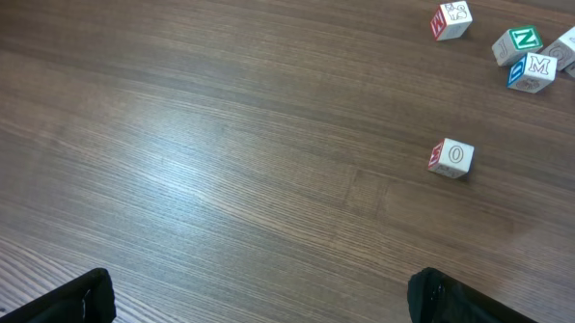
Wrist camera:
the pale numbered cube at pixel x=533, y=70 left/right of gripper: Right.
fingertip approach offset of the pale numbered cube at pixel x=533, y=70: 12 inches.
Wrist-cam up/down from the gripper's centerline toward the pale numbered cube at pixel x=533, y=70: Up.
